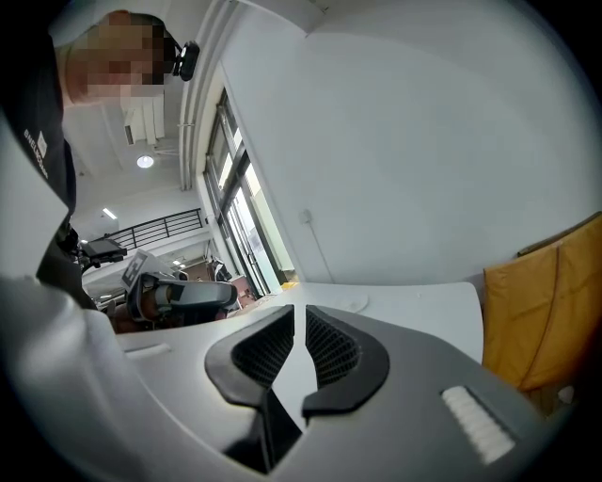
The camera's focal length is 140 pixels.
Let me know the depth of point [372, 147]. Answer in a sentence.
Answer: Judging by eye, point [372, 147] is 22.2in from the camera.
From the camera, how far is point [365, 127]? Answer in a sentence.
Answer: The camera sees point [365, 127] at a depth of 21.8in.
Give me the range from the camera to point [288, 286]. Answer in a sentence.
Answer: The depth of point [288, 286] is 71.5in.
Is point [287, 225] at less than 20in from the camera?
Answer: No.
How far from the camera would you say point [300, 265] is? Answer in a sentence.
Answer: Seen from the camera, point [300, 265] lies at a depth of 47.5in.
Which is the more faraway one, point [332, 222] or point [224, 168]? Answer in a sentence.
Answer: Seen from the camera, of point [332, 222] and point [224, 168] the further one is point [224, 168].
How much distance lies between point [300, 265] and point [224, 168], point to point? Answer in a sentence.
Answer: The actual distance between point [300, 265] and point [224, 168] is close to 118.3in.
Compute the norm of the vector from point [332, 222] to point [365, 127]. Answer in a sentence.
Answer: In the real scene, point [332, 222] and point [365, 127] are separated by 21.5in, point to point.
